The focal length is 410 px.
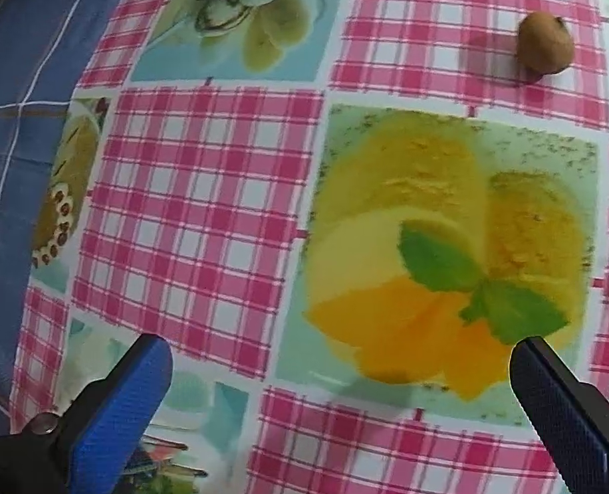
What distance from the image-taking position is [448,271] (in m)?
0.143

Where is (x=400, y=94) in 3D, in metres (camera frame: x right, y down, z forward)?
(0.039, -0.062, 0.156)

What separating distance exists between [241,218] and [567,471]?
148 millimetres

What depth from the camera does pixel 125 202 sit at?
7.63 inches

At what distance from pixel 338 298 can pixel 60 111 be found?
0.711 ft

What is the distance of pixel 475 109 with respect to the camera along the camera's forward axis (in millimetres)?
146

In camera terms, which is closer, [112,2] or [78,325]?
[78,325]

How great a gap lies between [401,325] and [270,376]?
5.6 centimetres

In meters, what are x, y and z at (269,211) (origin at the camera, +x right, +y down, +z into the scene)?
(-0.014, -0.015, 0.168)

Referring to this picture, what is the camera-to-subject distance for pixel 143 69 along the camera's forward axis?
204mm

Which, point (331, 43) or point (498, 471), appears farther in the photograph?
point (331, 43)

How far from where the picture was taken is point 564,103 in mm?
135

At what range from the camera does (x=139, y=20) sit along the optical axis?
0.705ft

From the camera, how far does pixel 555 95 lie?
0.136m

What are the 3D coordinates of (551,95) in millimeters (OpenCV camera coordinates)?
(101, -61, 137)

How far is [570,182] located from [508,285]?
0.048 m

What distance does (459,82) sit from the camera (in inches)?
5.88

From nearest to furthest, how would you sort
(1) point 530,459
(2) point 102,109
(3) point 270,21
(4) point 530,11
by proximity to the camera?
1. (1) point 530,459
2. (4) point 530,11
3. (3) point 270,21
4. (2) point 102,109

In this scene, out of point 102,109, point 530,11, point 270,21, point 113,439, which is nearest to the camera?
point 113,439

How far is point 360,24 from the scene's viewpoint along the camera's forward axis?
167mm

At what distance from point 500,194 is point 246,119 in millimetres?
113

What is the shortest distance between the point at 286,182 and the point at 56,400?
18.3 centimetres
